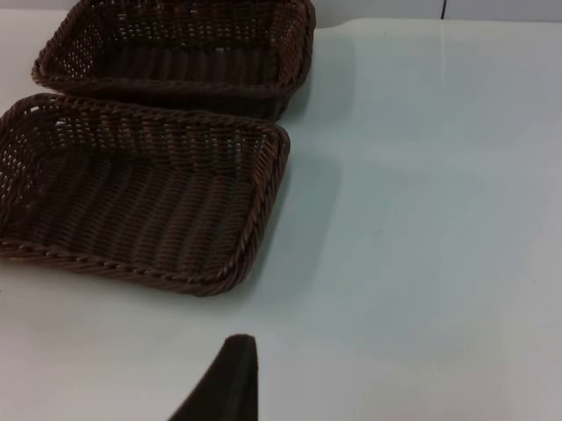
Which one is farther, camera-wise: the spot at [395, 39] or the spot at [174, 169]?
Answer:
the spot at [395, 39]
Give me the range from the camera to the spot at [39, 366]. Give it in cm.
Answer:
42.5 centimetres
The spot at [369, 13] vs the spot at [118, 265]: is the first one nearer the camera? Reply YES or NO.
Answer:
NO
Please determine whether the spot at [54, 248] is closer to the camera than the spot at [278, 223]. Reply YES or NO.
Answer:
YES
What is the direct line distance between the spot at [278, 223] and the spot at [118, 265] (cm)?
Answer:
15.7 centimetres
